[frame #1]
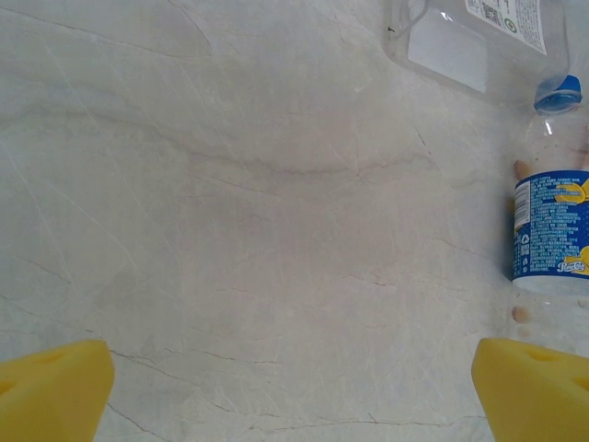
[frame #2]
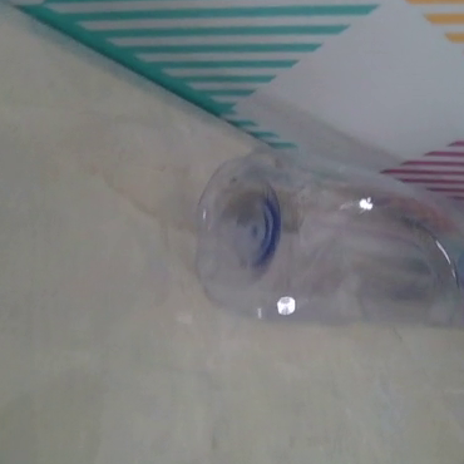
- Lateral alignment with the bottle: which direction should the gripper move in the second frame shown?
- right
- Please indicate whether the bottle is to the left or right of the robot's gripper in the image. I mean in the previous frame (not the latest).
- right
